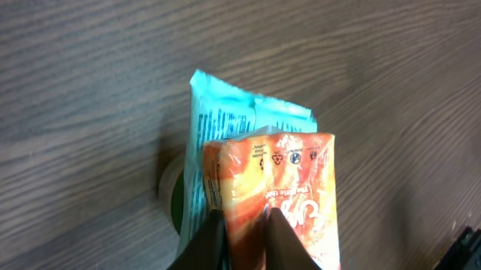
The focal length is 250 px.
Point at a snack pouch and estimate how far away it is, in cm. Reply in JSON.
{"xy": [269, 167], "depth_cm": 9.3}
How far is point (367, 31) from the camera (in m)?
0.320
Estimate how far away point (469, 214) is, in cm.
39.9
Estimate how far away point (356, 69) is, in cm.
30.7
